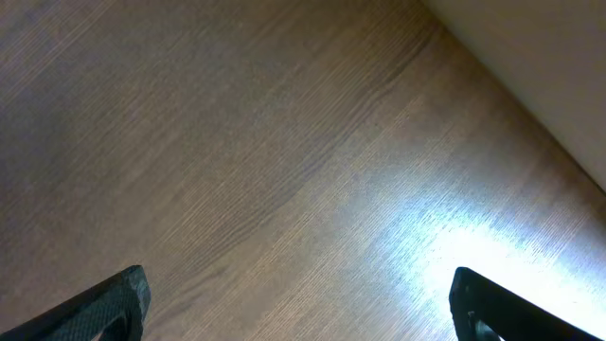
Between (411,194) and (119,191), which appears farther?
(411,194)

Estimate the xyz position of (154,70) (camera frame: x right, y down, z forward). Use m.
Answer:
(-0.154, -0.104, 0.323)

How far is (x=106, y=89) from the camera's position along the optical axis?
1.041 feet

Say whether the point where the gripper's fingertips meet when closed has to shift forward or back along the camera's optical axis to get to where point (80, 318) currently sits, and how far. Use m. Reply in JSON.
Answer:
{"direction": "back", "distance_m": 0.028}

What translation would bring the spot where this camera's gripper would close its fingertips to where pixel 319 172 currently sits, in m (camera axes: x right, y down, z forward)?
(0.021, -0.031, 0.245)

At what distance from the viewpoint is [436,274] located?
1.157 feet

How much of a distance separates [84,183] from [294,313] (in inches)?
10.19

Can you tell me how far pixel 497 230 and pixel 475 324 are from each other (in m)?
0.338

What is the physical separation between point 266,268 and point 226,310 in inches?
2.38

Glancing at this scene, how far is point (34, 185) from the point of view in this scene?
0.308 m

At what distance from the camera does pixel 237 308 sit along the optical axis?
12.92 inches

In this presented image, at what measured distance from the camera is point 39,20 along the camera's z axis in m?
0.311

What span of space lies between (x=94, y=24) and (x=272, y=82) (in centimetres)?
19.4

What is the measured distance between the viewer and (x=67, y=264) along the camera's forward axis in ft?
1.019

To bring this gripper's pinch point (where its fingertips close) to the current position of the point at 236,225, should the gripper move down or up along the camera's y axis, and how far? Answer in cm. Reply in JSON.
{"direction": "down", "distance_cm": 2.6}

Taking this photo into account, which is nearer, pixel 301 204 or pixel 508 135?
pixel 301 204

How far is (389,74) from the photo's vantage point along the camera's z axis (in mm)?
349

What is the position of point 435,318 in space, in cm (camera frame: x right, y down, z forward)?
(15.6, 17.2, 35.2)

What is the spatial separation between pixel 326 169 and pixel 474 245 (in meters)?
0.199

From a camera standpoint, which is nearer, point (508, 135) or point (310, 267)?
point (310, 267)

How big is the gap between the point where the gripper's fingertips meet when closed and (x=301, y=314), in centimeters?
27.1

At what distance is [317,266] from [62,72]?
336 millimetres

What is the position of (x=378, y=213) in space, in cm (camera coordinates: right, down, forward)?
(8.8, 5.0, 34.6)

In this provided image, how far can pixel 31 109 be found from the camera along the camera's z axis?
309 millimetres

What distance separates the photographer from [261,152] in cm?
33.3
